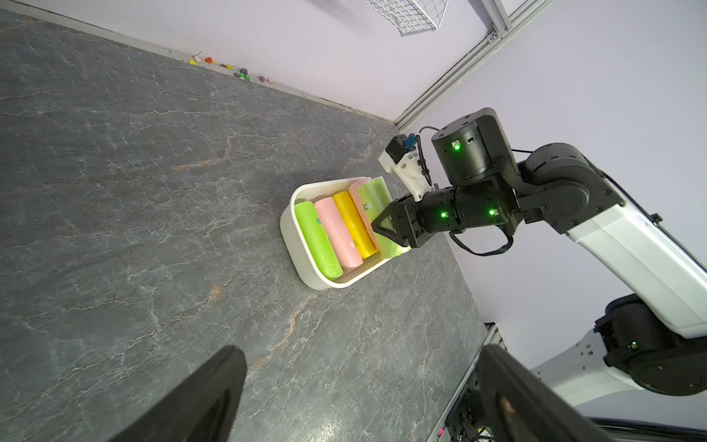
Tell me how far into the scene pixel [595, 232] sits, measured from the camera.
245 millimetres

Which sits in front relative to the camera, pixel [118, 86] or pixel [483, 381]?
pixel [483, 381]

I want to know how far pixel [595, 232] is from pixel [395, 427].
392 millimetres

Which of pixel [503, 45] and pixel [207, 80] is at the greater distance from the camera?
pixel [503, 45]

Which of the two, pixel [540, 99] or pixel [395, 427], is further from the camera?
pixel [540, 99]

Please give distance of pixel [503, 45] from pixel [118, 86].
892 millimetres

